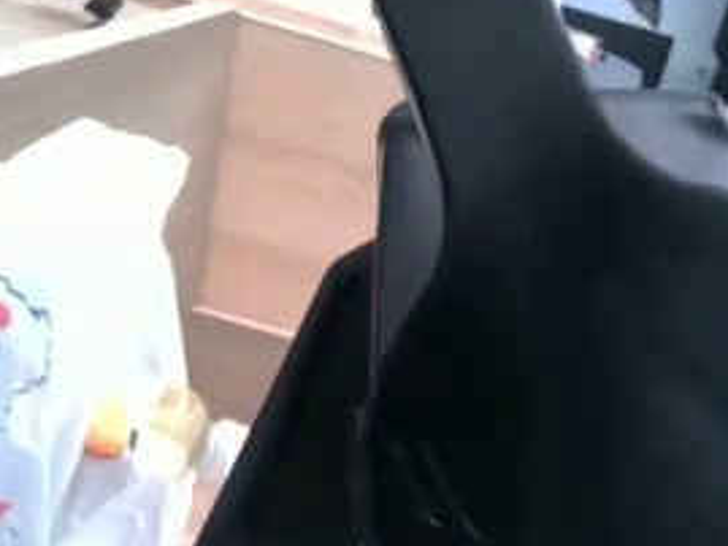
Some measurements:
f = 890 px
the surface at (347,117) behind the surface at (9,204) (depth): 17.0 inches
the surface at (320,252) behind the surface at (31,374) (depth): 18.8 inches
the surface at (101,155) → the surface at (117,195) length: 0.9 inches
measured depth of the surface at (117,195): 18.1 inches
